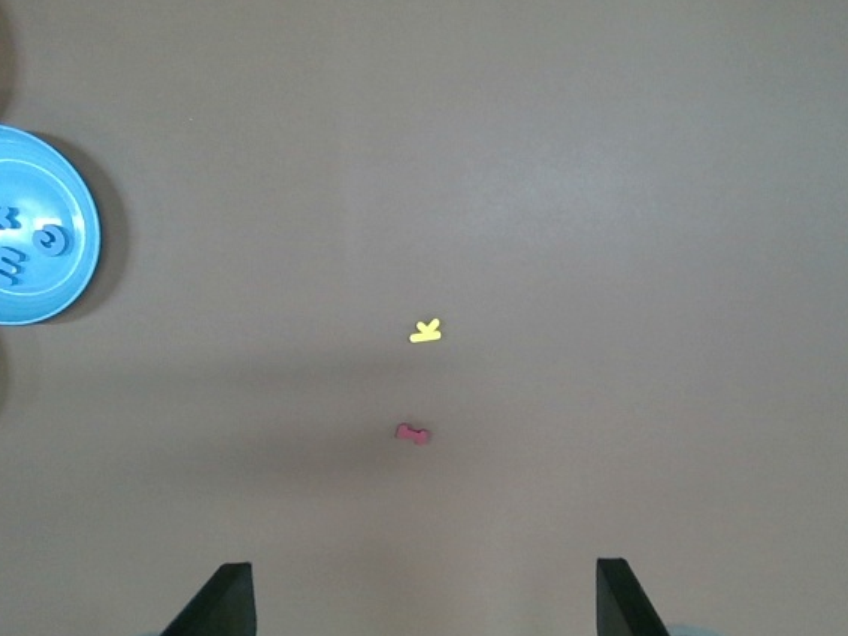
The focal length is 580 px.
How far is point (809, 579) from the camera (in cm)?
68.9
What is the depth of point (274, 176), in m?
0.60
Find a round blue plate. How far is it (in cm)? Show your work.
Location: (36, 209)
Edges: (39, 140), (39, 321)
Size in pixels = 321 - 140 = 181 px
Real size ≈ 18.2 cm
Depth = focal length · real size / size in pixels = 580 · 18.2 / 181 = 58.3 cm
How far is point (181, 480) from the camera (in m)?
0.66
